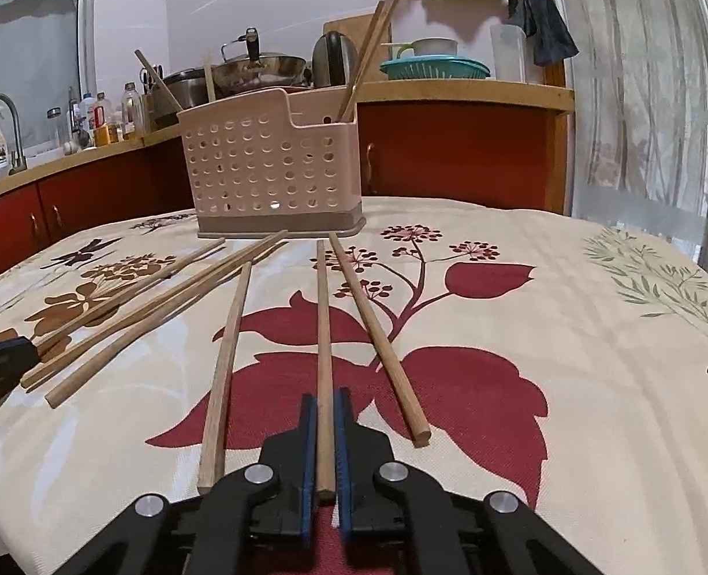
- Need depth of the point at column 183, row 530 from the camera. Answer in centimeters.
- About 5.7 centimeters.
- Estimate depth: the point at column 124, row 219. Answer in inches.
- About 35.4 inches.
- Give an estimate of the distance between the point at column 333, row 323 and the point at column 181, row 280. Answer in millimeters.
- About 148 millimeters.
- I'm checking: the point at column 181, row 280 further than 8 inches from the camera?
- Yes.
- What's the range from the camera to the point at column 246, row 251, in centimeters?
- About 28.7 centimeters.
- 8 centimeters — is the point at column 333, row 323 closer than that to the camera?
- No.
